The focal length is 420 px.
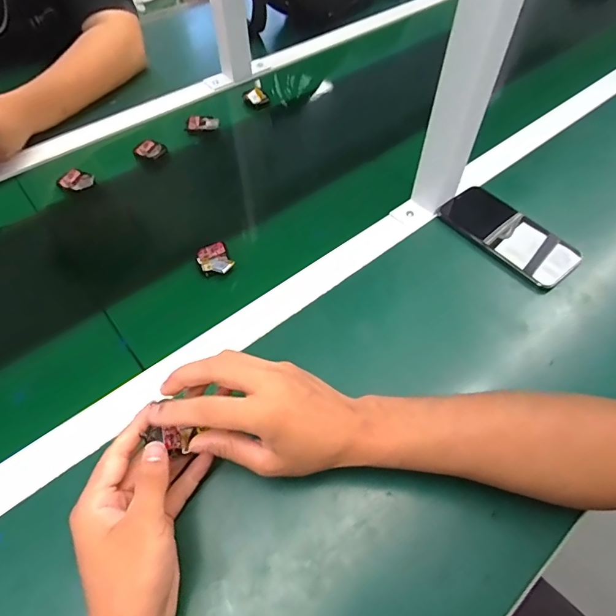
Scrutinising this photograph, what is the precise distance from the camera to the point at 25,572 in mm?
318

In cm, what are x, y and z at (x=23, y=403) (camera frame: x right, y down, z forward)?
(-27.4, 9.2, 40.5)

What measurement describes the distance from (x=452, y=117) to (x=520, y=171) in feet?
0.788

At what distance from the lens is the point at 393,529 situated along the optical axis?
0.332 meters

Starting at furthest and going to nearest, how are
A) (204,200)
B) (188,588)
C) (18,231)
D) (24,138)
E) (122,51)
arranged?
(204,200) > (18,231) > (122,51) > (24,138) > (188,588)

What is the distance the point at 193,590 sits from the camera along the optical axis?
0.999 ft

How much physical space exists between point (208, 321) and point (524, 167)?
0.496m

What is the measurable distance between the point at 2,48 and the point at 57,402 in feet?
2.221

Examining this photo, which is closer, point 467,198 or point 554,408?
point 554,408

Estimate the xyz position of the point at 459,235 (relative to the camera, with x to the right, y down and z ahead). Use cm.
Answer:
(18.1, -8.7, 50.4)

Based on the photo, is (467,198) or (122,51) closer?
(467,198)

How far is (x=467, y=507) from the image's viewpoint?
0.334 metres

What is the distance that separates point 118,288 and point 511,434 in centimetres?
79.5

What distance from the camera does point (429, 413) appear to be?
0.325 meters

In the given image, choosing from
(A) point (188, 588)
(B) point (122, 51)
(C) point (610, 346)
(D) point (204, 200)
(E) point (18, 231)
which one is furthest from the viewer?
(D) point (204, 200)

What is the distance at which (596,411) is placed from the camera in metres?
0.308

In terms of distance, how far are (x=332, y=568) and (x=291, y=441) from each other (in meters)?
0.112

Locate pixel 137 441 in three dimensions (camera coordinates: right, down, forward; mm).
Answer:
(-124, 97, 305)

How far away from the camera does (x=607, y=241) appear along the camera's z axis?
1.870 ft

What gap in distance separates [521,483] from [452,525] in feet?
0.208

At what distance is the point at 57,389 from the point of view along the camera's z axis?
419 millimetres

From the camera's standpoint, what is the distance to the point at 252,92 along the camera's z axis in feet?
2.180
